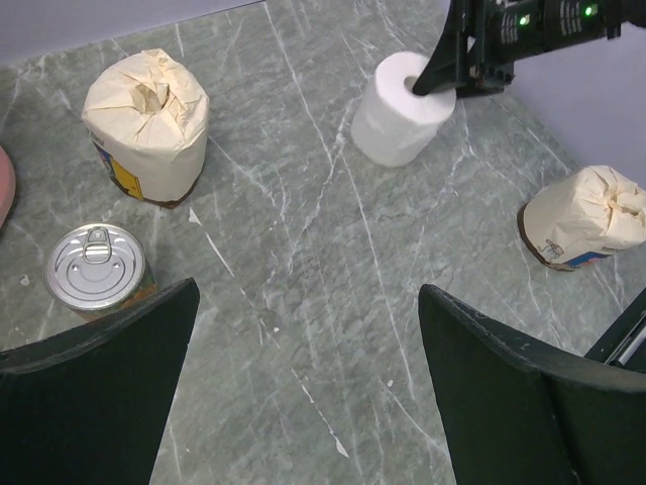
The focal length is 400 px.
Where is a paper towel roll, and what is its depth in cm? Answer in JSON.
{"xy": [396, 121], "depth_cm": 48.7}
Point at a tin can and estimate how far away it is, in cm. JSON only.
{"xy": [97, 270], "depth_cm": 31.2}
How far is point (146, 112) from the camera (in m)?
0.372
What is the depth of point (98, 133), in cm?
36.5
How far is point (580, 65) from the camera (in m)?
0.641
